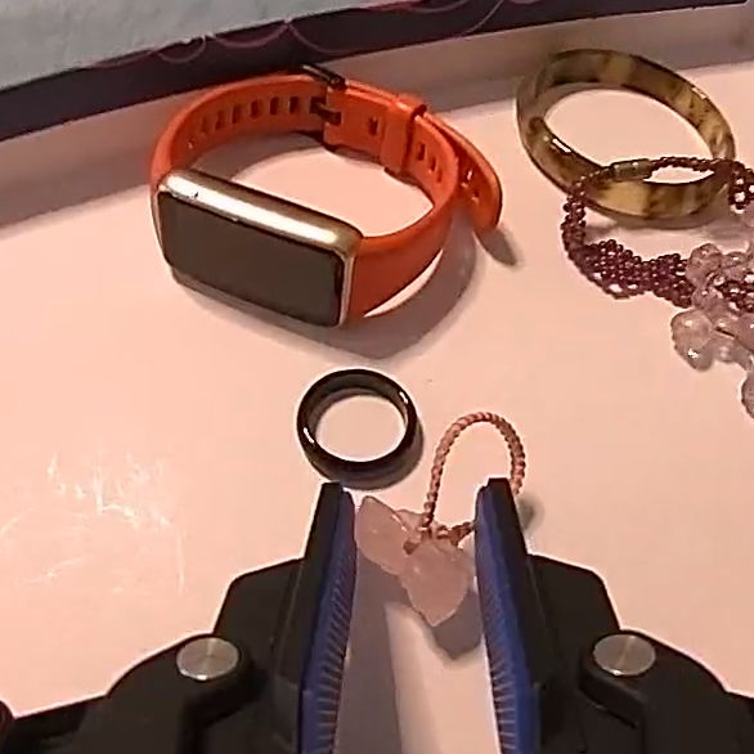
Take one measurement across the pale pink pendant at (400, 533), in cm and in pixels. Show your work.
True span ≈ 2.4 cm
Opposite edges: (364, 496), (464, 600)
Span in pixels = √((464 − 364)² + (600 − 496)²) = 144 px
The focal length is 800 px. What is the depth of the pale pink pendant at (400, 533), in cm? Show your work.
Depth = focal length × true span / span in pixels = 800 × 2.4 / 144 = 13.3 cm
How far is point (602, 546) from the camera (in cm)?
13.8
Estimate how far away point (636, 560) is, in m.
0.137
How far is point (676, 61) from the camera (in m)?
0.234
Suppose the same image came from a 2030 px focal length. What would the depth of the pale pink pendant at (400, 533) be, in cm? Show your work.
Depth = focal length × true span / span in pixels = 2030 × 2.4 / 144 = 33.8 cm
